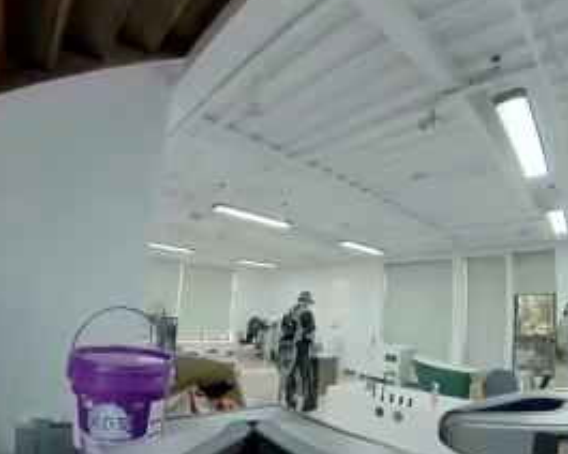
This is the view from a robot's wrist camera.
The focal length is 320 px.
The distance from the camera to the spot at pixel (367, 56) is 1.87 metres.
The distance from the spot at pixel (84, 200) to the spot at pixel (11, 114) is 0.52 metres.
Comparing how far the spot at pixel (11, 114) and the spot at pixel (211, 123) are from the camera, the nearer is the spot at pixel (11, 114).
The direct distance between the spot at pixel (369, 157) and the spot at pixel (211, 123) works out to 1.56 metres.
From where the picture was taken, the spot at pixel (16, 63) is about 1.09 metres away.
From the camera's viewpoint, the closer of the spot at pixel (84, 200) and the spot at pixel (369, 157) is the spot at pixel (84, 200).
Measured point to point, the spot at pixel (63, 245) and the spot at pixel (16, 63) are 0.88 metres apart.
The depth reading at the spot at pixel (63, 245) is 1.25 metres.
